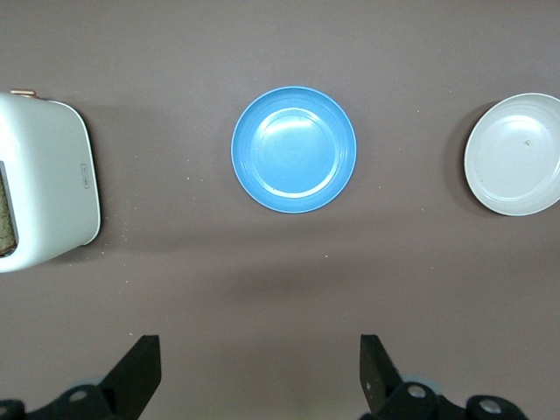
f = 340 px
Question: To find the toaster in a copy of this photo rotated 180 degrees, should you look on the left or right?
(A) left
(B) right
Answer: (B)

Question: Would turning the camera right swing it away from or toward the toaster?
(A) toward
(B) away from
Answer: (B)

